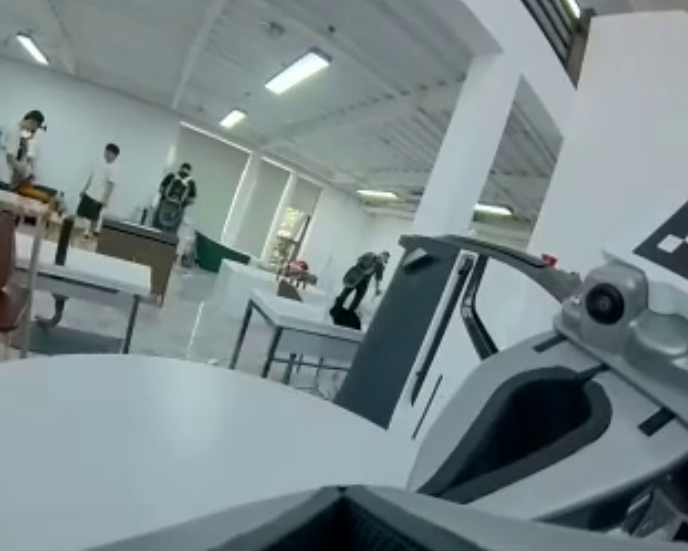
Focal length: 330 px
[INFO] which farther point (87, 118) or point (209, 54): Point (87, 118)
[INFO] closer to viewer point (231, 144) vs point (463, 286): Point (463, 286)
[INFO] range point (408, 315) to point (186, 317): 9 ft
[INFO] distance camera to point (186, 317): 11 ft
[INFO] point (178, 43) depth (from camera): 11 ft
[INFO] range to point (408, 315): 4 ft
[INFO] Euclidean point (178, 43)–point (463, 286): 14 ft
